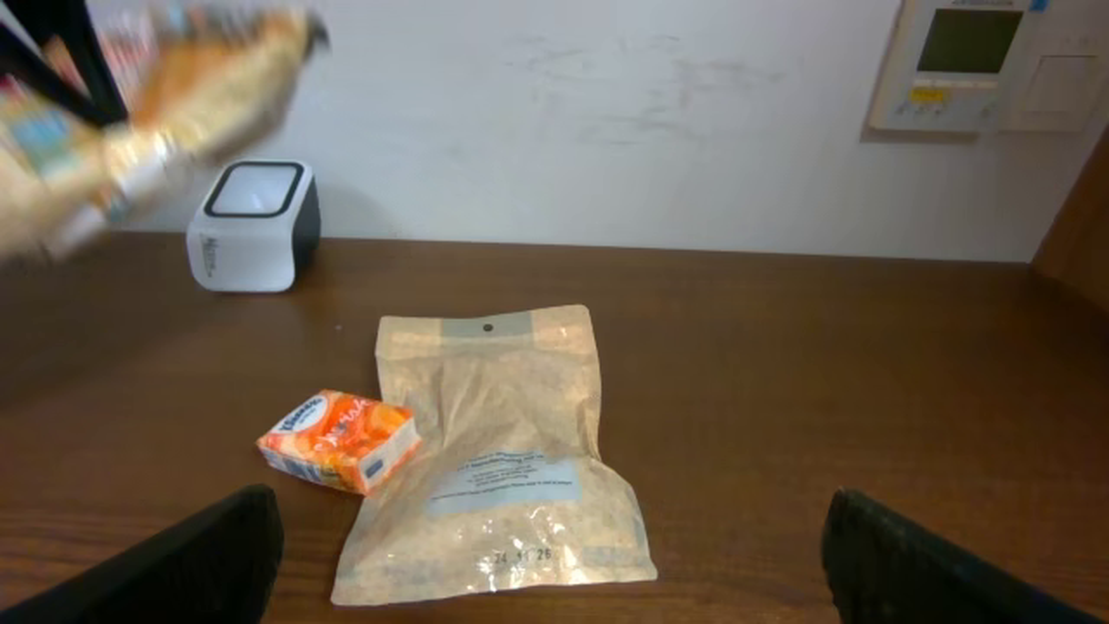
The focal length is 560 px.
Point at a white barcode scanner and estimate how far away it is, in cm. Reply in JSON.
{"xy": [252, 240], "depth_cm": 48.5}
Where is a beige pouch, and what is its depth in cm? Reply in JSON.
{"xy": [506, 513], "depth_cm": 26.4}
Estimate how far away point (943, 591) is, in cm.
6.7
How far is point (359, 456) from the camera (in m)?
0.289
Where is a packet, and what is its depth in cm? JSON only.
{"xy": [343, 439], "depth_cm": 30.1}
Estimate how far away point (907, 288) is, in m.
0.568
